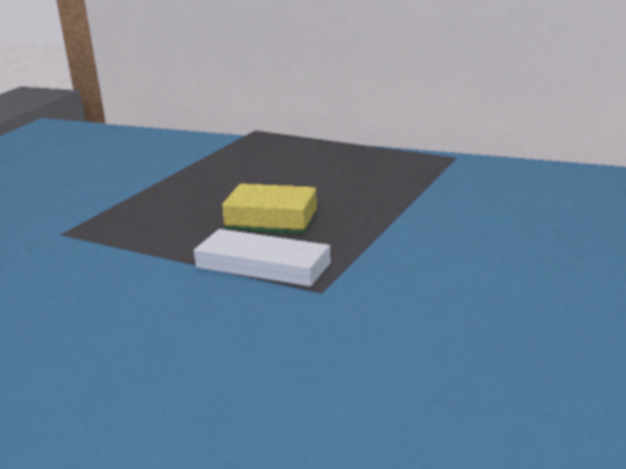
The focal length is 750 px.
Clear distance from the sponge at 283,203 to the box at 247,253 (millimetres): 43
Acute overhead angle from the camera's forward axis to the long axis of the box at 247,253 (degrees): 65
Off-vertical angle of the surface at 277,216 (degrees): 0
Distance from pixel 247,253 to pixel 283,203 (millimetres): 111
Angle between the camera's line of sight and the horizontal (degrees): 26
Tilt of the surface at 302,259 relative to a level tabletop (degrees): 2
